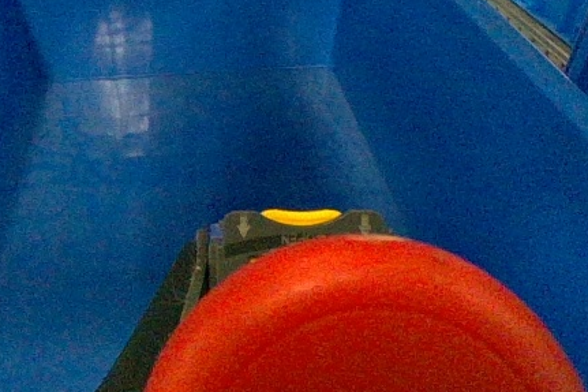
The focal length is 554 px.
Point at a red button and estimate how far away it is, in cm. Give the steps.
Location: (376, 360)
Opposite edges: (165, 345), (558, 345)
Size in pixels = 558 - 165 = 393 px
True size ≈ 4.5 cm
Distance = focal length * true size / size in pixels = 554 * 4.5 / 393 = 6.3 cm
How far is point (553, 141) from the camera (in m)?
0.243
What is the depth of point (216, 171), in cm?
46.5
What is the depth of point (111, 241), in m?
0.406
